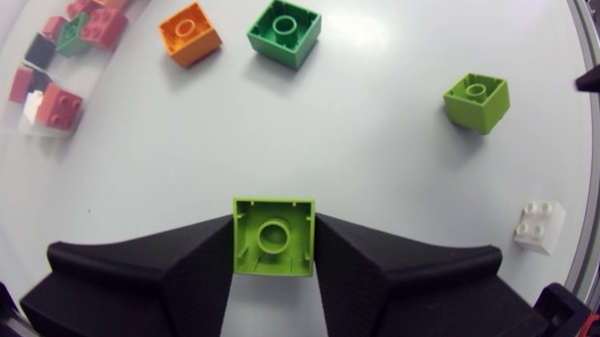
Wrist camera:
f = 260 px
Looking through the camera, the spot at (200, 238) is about 0.063 m away.
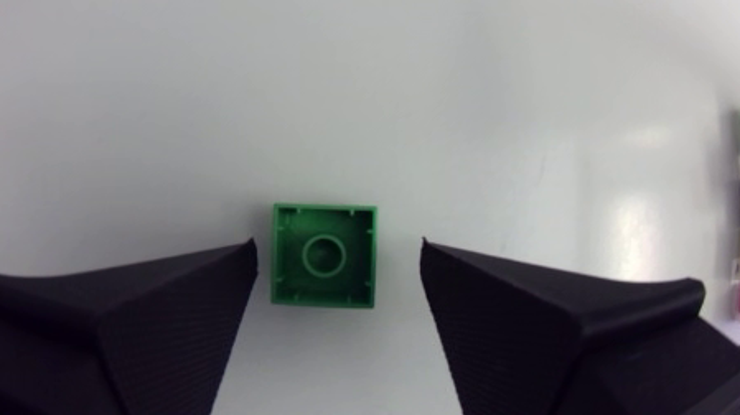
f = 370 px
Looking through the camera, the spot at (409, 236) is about 0.135 m away.
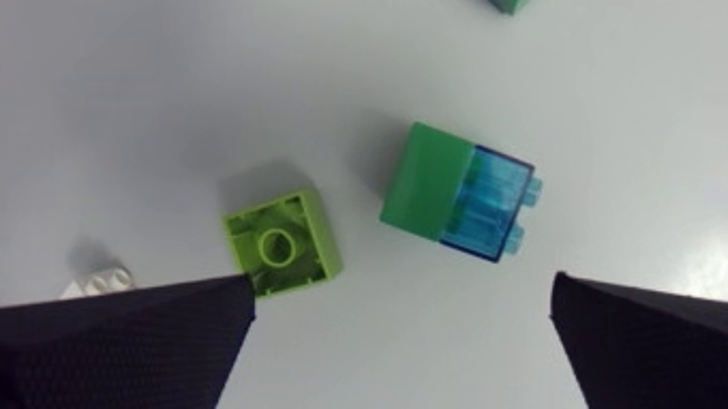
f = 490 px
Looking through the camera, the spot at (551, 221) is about 0.165 m away.
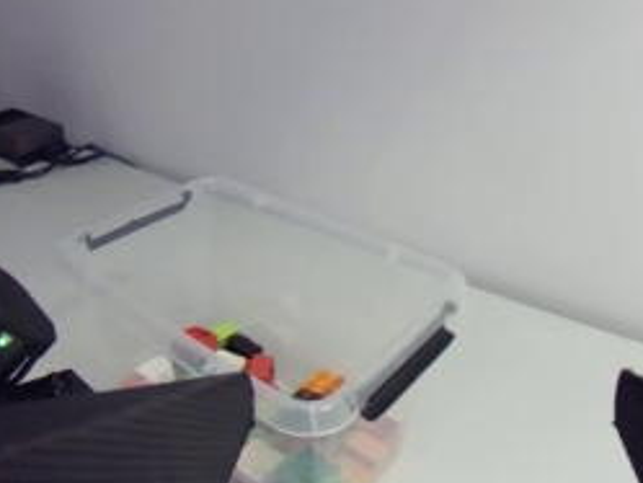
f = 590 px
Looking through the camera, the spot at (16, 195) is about 0.934 m away.
